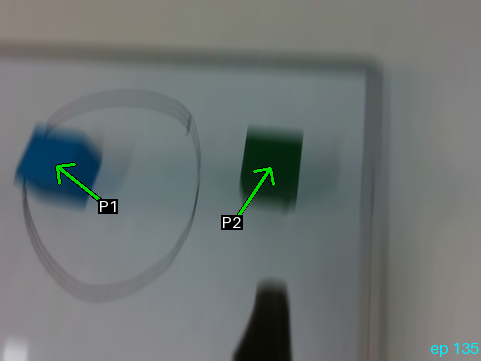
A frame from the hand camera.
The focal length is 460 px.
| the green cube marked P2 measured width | 1.9 inches. |
